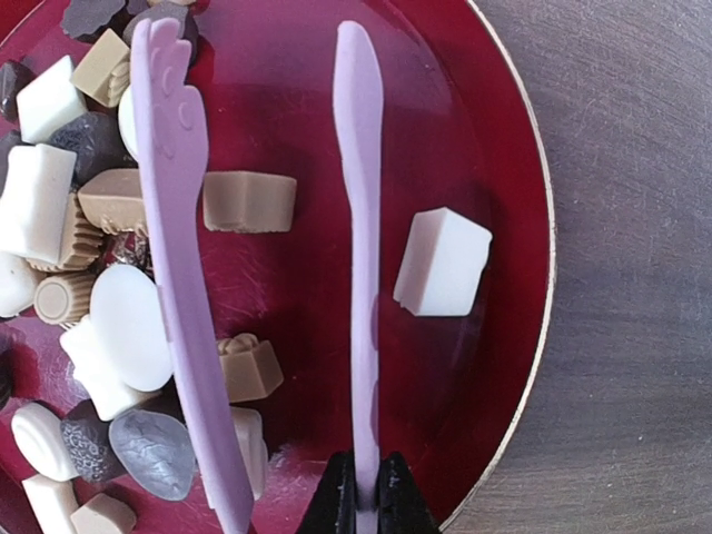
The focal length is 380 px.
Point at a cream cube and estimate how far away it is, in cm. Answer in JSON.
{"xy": [443, 264], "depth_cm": 9.1}
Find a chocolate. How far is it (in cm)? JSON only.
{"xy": [85, 433], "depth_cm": 9.7}
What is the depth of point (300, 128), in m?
0.12
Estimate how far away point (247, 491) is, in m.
0.08
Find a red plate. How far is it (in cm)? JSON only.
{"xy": [463, 145], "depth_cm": 11.6}
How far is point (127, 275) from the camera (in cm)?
10.0
